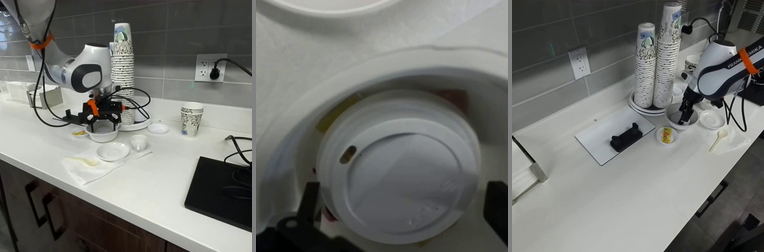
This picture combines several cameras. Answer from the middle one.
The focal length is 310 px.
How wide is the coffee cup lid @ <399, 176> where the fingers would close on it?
about 83 millimetres
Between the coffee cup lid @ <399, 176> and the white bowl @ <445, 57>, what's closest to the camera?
the white bowl
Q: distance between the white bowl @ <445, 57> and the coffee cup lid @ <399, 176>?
about 70 millimetres
